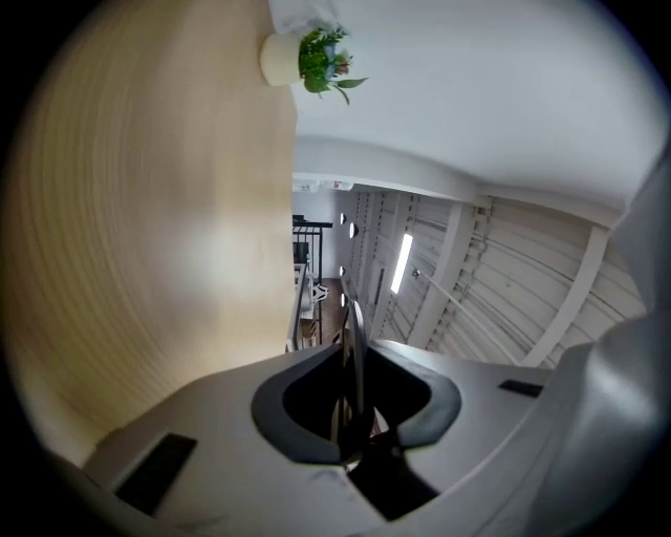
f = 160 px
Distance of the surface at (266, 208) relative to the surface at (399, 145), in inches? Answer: approximately 41.5 inches
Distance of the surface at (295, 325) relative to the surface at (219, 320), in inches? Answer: approximately 34.9 inches
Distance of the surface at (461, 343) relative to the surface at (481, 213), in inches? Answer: approximately 78.0 inches
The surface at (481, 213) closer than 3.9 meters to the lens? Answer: yes
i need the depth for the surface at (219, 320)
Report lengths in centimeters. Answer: approximately 18.6 centimeters
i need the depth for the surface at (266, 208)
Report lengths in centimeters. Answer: approximately 39.0 centimeters
